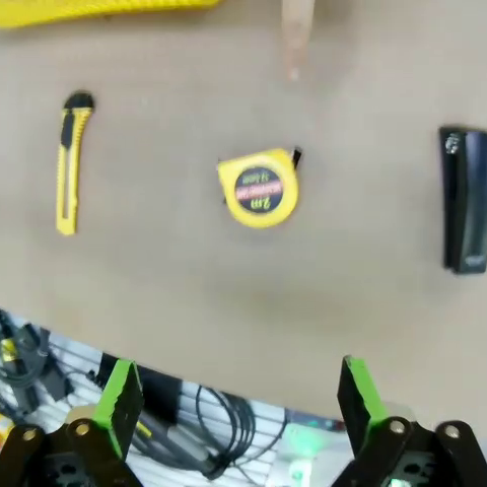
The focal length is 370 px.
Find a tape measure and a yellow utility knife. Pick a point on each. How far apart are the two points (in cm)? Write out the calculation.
Tape measure: pixel (258, 182), depth ≈ 25.1 cm
Yellow utility knife: pixel (79, 106), depth ≈ 29.3 cm
Difference across the image ≈ 17.2 cm
Depth difference = 29.3 − 25.1 = 4.2 cm
Total distance = √(difference across the image² + depth difference²) = √(17.2² + 4.2²) = 17.7 cm
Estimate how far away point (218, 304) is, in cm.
30.2
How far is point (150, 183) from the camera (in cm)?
29.8
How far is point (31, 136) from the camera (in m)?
0.327
